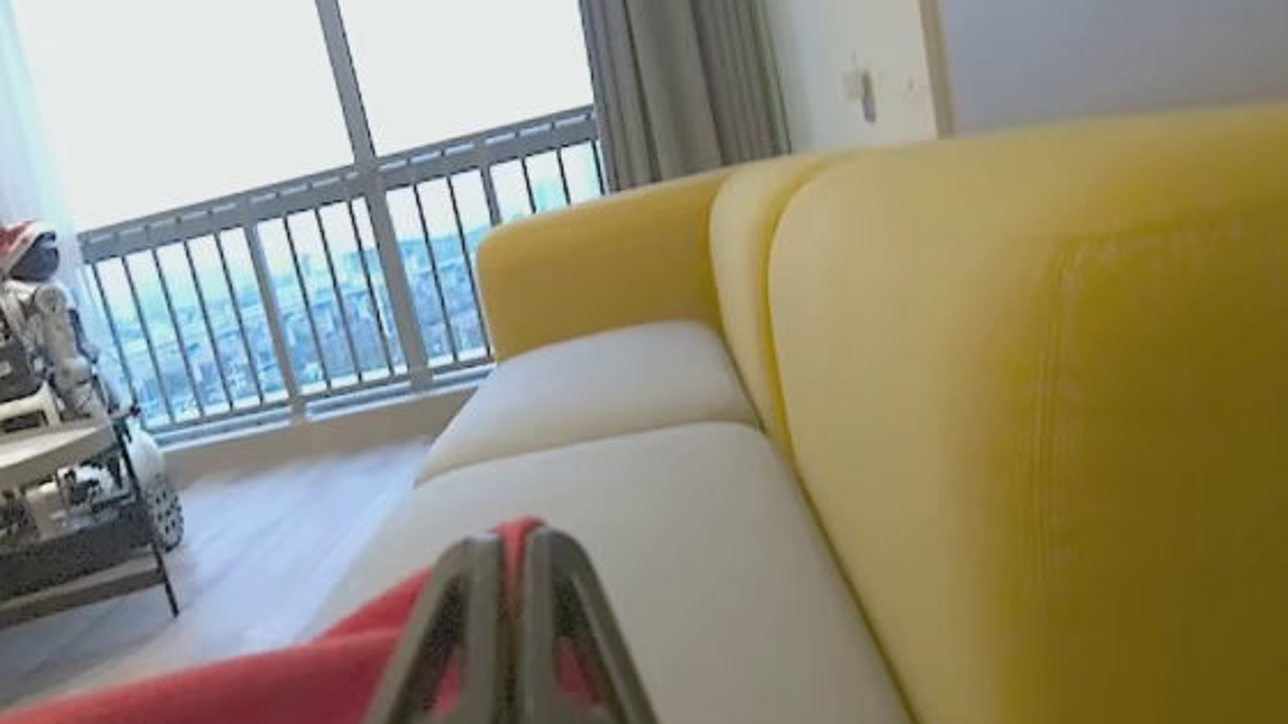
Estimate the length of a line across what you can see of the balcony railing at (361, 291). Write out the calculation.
Real span ≈ 83.2 cm
Endpoints: (331, 171), (388, 394)
Span in pixels = √((388 − 331)² + (394 − 171)²) = 230 px
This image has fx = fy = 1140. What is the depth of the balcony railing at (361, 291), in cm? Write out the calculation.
Depth = focal length × real span / span in pixels = 1140 × 83.2 / 230 = 412.4 cm
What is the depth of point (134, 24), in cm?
409.7
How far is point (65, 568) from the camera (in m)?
3.00
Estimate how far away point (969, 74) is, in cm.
156.4
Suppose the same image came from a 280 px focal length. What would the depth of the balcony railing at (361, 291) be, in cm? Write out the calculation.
Depth = focal length × real span / span in pixels = 280 × 83.2 / 230 = 101.3 cm
